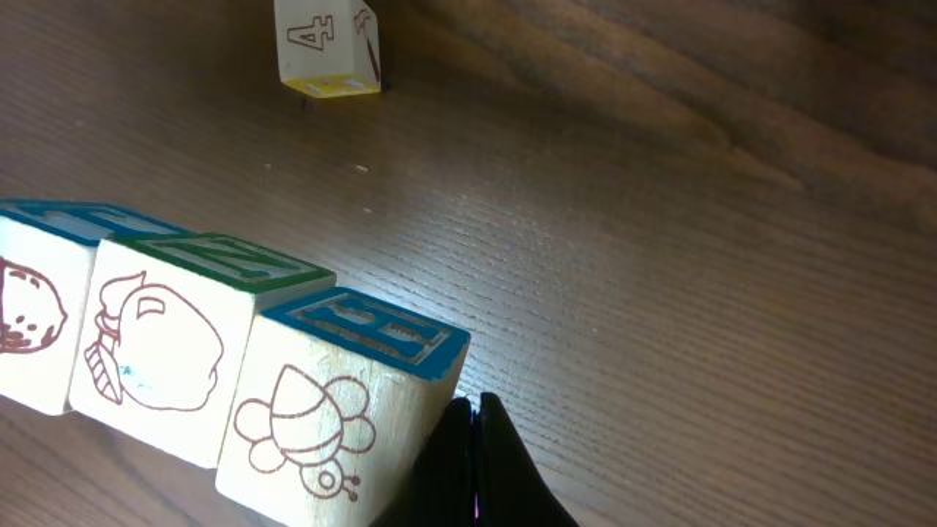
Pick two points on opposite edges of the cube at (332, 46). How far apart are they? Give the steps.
True size ≈ 3.7 cm
Endpoints: (279, 50), (378, 43)
Apparent size = √((378 - 279)² + (50 - 43)²) = 99 px
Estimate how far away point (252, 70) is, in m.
0.202
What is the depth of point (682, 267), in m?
0.181
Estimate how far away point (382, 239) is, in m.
0.201
